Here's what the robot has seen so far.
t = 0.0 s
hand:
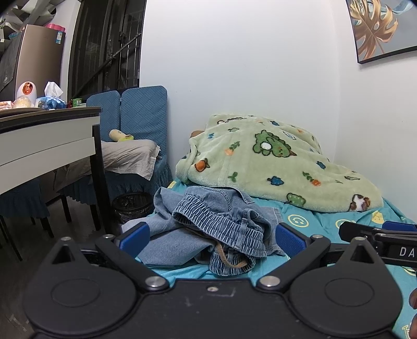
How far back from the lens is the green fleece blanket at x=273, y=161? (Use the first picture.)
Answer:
~72.1cm
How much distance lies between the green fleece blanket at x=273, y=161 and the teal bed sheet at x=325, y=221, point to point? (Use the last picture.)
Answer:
~30.2cm
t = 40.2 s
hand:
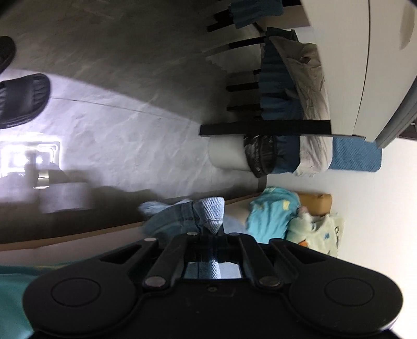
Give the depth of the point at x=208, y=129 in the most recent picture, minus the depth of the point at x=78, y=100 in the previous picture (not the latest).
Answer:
-48.5cm
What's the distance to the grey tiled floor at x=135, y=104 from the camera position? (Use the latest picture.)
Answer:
~55.3cm
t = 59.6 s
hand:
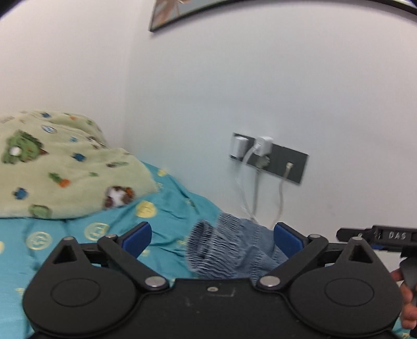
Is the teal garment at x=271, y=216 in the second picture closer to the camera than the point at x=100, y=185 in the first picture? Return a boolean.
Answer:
True
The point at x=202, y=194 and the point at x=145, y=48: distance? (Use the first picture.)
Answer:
~130.9cm
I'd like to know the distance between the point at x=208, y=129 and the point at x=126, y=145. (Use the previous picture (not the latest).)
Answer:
~36.4cm
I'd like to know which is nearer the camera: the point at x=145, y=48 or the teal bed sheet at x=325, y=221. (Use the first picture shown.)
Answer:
The teal bed sheet at x=325, y=221
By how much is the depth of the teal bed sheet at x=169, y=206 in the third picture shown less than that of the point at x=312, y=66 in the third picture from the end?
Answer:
49.0cm
